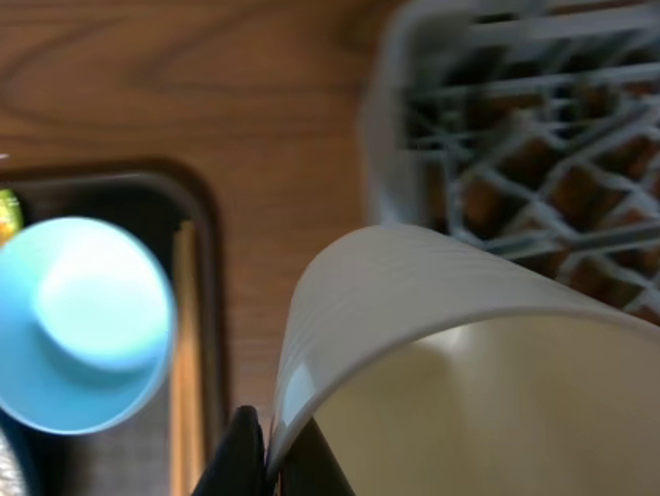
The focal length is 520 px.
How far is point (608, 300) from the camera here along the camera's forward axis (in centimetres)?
31.1

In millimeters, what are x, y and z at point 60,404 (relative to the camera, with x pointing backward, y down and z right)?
(-280, 92, -157)

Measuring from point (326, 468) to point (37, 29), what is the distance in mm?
380

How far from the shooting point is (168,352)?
28.3 centimetres

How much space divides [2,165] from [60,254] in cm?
9.0

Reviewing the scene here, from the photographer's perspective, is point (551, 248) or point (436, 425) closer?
point (436, 425)

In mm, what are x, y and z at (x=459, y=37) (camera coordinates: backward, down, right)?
(-261, -102, 62)

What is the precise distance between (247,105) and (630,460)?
11.04 inches

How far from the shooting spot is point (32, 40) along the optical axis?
0.334 m

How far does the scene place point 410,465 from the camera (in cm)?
14.2

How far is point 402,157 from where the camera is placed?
0.751ft

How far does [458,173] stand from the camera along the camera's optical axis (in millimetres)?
315

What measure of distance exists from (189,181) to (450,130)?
0.536 feet

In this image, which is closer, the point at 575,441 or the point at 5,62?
the point at 575,441

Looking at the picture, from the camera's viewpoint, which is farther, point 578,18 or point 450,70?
point 450,70

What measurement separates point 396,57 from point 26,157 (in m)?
0.253

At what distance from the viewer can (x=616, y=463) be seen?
11.9cm

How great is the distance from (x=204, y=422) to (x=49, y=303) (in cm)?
12.6

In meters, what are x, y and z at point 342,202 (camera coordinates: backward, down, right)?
(-0.327, -0.029, 0.007)

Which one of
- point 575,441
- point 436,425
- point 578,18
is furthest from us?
point 578,18

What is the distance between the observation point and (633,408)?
11.8cm

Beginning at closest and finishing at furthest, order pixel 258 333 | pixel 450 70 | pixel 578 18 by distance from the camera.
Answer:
pixel 578 18
pixel 450 70
pixel 258 333

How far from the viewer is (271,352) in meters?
0.316
